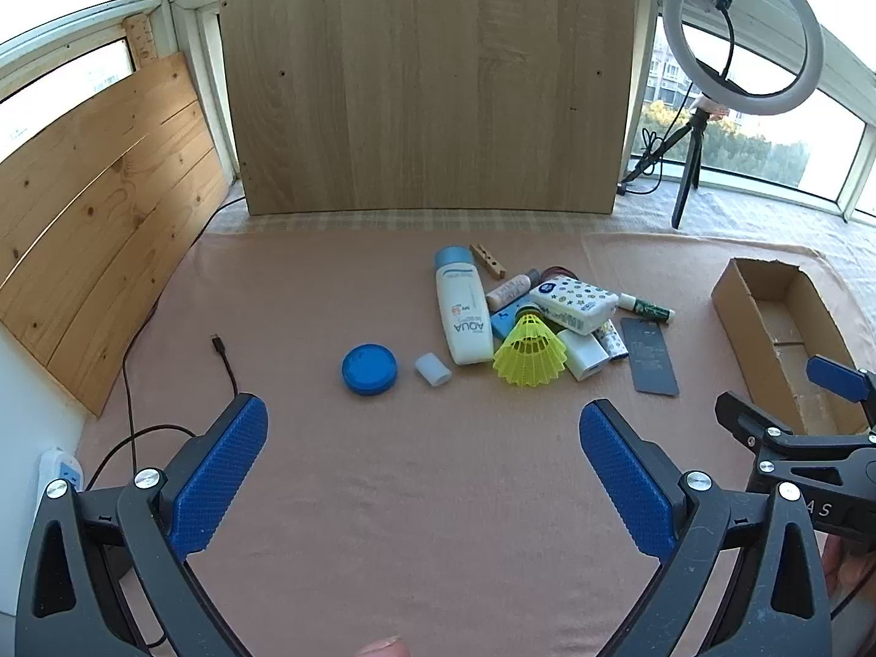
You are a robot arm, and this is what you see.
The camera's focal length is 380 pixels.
the white bottle at (x=464, y=312), width
Answer: 4.6 cm
Tell me the width of the blue disc in the real world.
Answer: 4.9 cm
What distance is the blue disc from the camera at?
Answer: 32.8 cm
How far does the camera sit from the white bottle at (x=464, y=312)?
Answer: 35.7 cm
How much distance separates the camera from the yellow shuttlecock?
Answer: 31.2 cm
